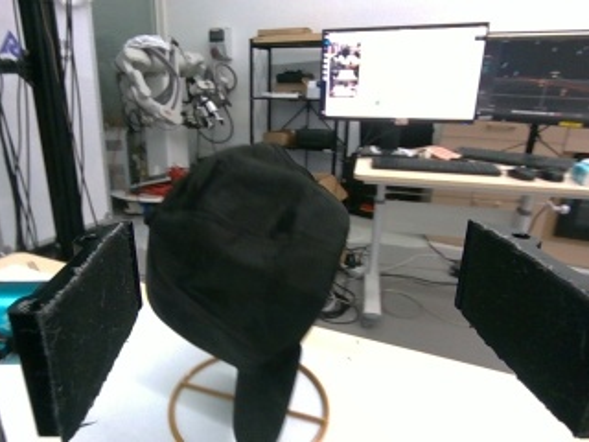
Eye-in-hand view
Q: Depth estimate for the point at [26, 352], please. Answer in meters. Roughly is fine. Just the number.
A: 0.06
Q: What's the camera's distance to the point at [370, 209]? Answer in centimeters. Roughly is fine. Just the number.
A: 312
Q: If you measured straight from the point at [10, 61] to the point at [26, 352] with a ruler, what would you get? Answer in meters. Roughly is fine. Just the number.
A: 1.49
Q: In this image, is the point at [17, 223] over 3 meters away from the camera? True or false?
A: False
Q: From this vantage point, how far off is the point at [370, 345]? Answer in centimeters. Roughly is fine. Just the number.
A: 51
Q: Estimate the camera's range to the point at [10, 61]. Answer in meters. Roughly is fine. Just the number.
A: 1.17
